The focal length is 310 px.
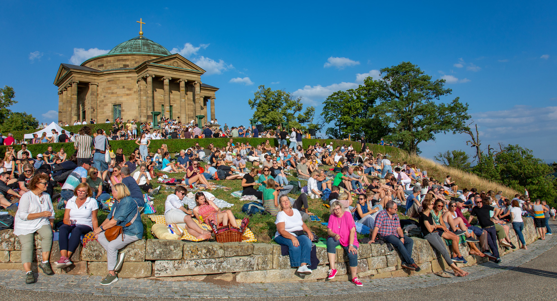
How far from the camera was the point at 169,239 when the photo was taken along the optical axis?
18.8 feet

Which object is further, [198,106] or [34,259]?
[198,106]

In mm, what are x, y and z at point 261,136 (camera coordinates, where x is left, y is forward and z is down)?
(1425, 26000, -1143)

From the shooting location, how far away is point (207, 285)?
5.42m

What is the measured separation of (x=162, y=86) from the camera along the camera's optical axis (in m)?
35.2

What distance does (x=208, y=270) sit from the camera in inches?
219

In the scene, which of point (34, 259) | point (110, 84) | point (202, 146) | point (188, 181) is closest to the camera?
point (34, 259)

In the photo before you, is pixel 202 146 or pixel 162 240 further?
pixel 202 146

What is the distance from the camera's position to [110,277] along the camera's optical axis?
5.16 m

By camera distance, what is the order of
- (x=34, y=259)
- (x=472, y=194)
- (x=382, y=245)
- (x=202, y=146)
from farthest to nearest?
1. (x=202, y=146)
2. (x=472, y=194)
3. (x=382, y=245)
4. (x=34, y=259)

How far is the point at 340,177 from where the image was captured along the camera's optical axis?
11.9 meters

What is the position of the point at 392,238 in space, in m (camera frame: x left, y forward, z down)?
(-2.54, 6.83, 1.95)

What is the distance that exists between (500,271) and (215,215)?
761cm

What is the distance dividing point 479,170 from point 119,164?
40136 mm

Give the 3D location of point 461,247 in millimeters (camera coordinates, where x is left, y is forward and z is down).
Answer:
(-4963, 8344, 2627)

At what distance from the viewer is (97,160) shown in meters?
10.1

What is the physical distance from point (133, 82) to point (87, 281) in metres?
34.3

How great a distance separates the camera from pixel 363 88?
155 ft

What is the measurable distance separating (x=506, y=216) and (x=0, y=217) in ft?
48.7

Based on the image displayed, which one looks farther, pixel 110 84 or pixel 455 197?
pixel 110 84

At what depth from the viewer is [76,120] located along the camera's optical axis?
31719mm

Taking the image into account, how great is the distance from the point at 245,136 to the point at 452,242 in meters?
18.9

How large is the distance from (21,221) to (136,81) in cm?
3349
